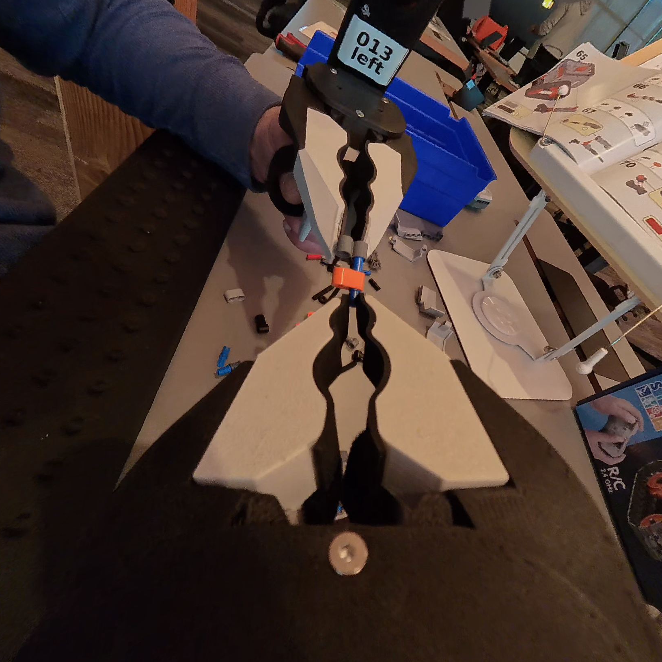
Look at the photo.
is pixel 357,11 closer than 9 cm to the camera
nope
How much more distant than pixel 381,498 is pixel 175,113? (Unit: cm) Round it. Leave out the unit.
8
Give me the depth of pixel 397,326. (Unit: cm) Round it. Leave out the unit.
11
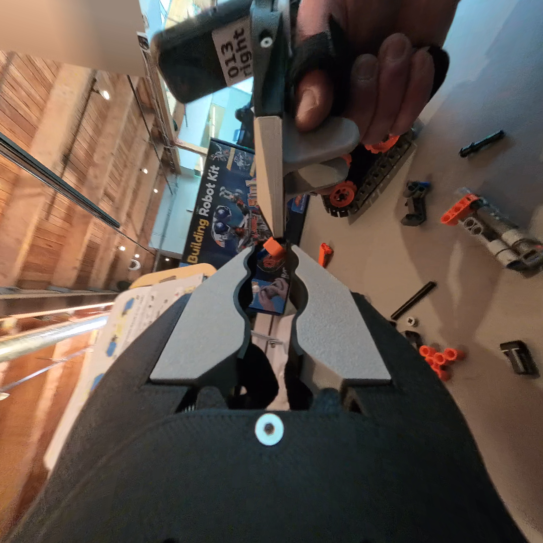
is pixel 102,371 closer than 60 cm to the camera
yep
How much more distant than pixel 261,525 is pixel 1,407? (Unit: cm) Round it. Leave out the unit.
336
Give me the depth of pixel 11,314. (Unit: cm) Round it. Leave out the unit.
244
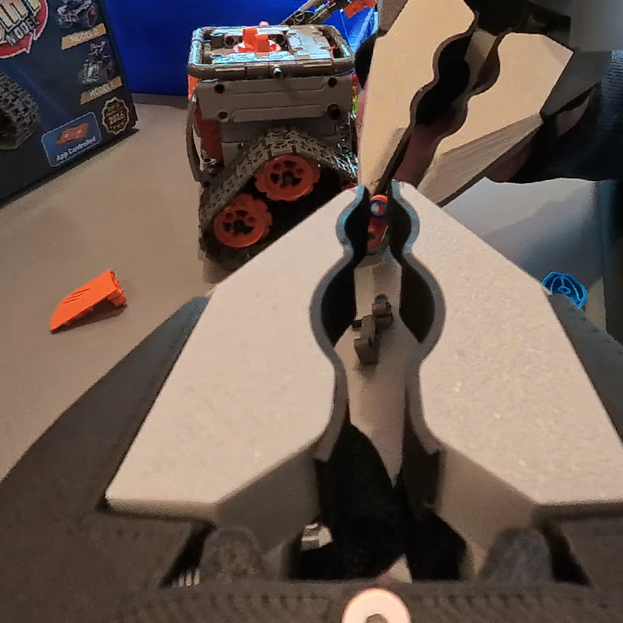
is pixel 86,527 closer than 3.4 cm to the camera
nope
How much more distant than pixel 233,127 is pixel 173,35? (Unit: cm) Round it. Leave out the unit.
19
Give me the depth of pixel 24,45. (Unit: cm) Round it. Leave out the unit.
39
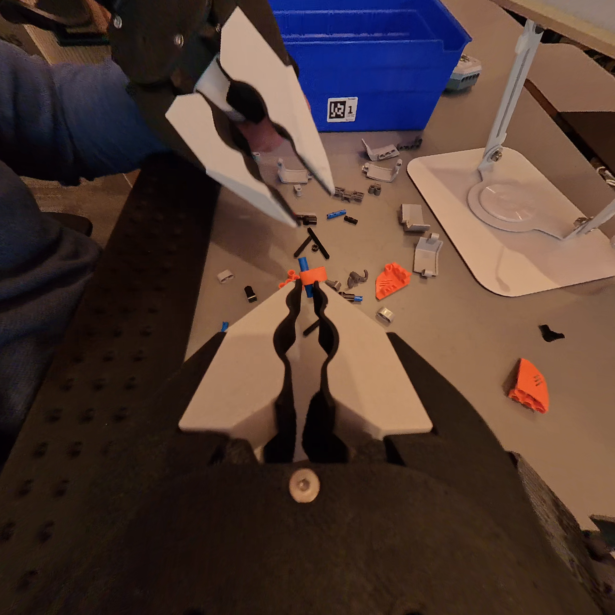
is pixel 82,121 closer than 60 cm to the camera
yep
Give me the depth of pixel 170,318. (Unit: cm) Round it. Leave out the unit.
22
